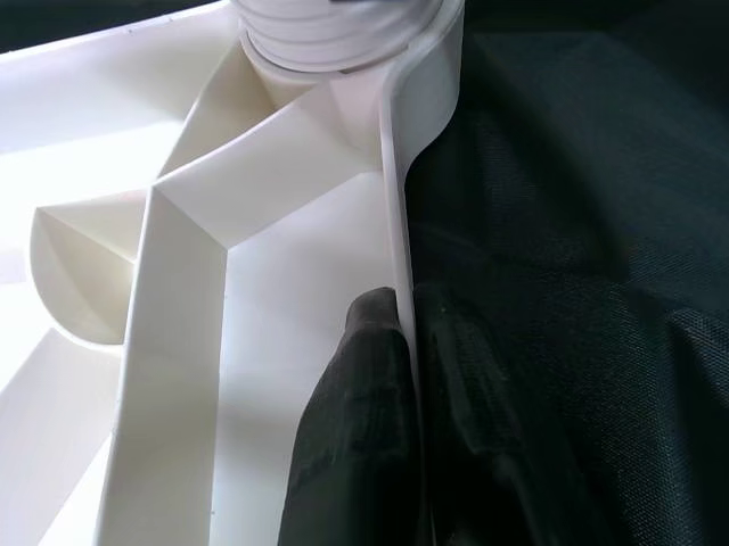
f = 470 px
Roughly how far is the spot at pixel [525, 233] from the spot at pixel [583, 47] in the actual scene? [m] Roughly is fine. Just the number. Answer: 0.07
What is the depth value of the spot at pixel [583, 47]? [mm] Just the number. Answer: 147
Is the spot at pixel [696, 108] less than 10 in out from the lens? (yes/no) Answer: yes
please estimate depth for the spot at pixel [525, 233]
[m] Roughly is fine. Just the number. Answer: 0.12
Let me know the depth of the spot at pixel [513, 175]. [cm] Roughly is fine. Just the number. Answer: 13
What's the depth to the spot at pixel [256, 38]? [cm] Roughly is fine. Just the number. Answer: 12
